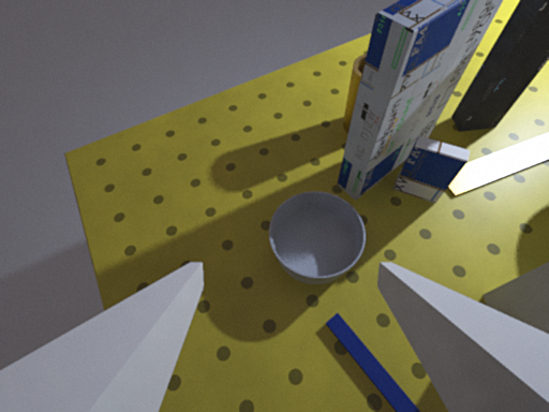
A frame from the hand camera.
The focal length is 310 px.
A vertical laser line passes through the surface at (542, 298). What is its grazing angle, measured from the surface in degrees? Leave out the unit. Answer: 0
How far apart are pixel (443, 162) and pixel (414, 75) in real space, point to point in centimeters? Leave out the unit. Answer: 8.1
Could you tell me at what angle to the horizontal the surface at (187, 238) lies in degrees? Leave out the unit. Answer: 0
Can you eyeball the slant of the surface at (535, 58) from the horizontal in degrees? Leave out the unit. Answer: 90
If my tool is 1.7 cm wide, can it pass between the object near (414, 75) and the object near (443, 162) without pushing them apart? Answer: No.
